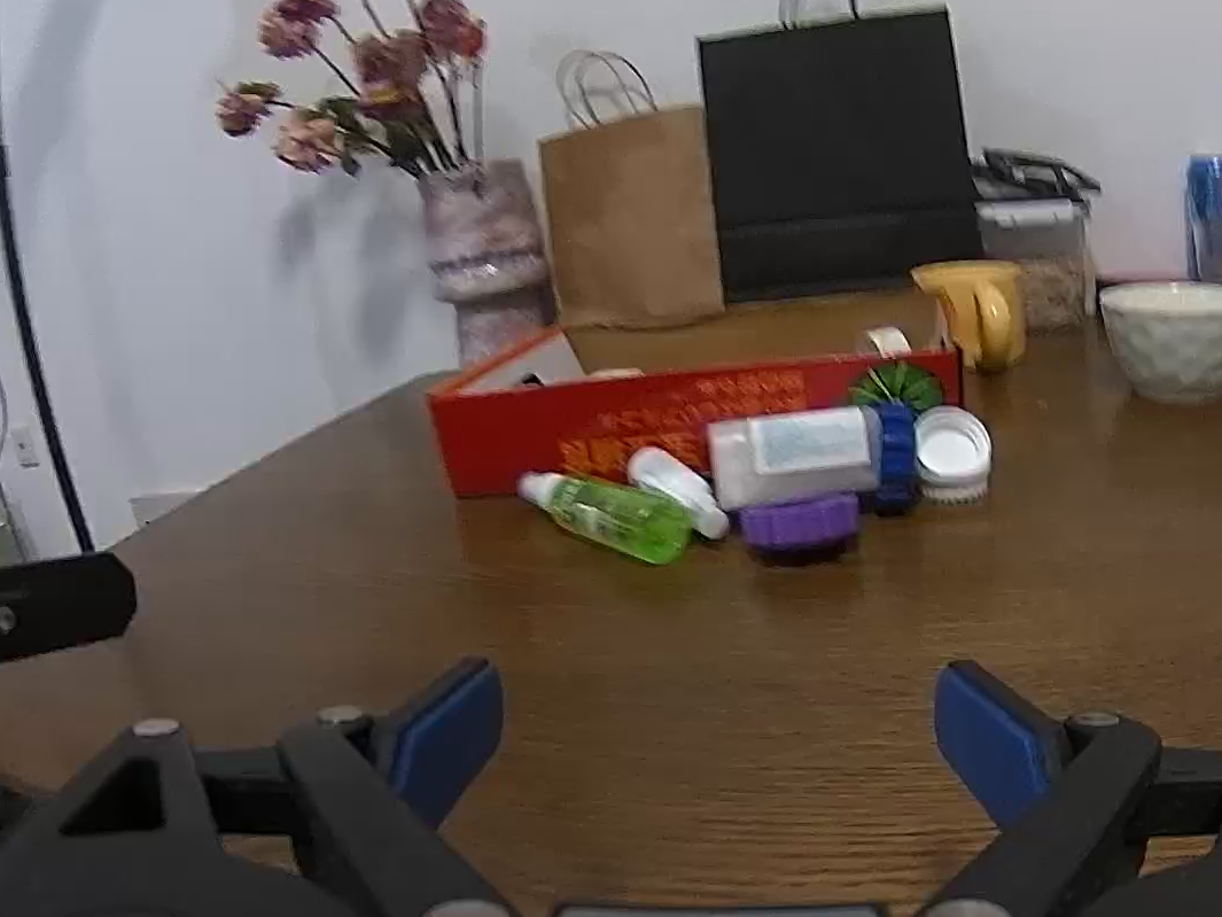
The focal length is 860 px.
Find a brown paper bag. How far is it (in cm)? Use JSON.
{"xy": [627, 184], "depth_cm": 88.4}
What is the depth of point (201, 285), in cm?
113.1
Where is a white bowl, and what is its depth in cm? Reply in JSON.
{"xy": [1181, 340], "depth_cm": 50.4}
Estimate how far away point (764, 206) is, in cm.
81.2
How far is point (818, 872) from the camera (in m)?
0.214
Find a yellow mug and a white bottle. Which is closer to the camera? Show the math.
Yellow mug: pixel (983, 293), depth ≈ 64.2 cm
White bottle: pixel (773, 458), depth ≈ 41.0 cm
Comparison: 41.0 < 64.2
Answer: white bottle
